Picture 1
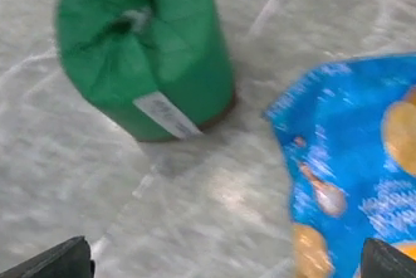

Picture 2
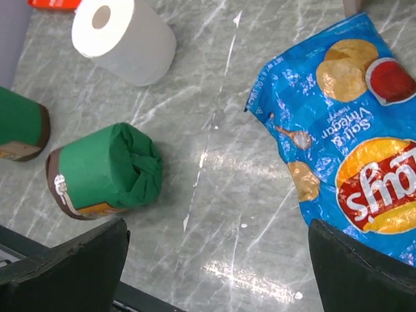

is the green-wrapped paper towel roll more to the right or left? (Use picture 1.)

left

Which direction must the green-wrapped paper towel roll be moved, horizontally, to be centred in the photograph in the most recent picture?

right

